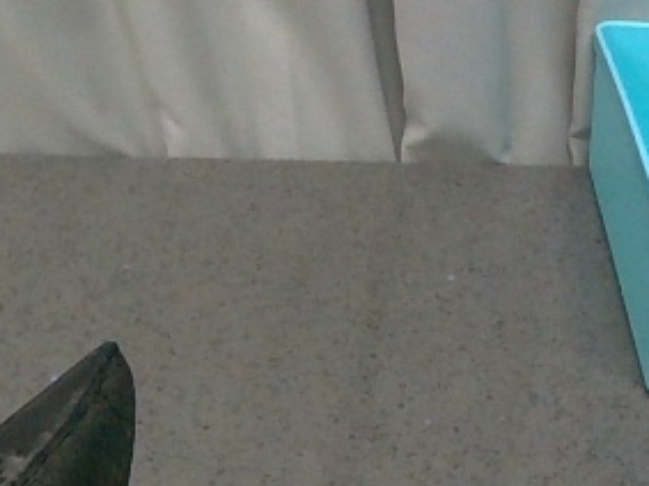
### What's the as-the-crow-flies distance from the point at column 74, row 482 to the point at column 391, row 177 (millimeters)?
The vector from the point at column 74, row 482 to the point at column 391, row 177 has a length of 542 mm.

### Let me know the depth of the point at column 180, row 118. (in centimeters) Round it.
Seen from the camera, the point at column 180, row 118 lies at a depth of 63 cm.

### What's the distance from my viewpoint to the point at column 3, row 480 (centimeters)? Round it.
Relative to the camera, the point at column 3, row 480 sits at a depth of 8 cm.

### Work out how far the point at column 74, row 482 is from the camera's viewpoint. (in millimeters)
From the lens, the point at column 74, row 482 is about 86 mm away.

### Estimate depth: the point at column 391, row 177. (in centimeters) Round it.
Relative to the camera, the point at column 391, row 177 sits at a depth of 62 cm.

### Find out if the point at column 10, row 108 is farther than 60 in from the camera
no

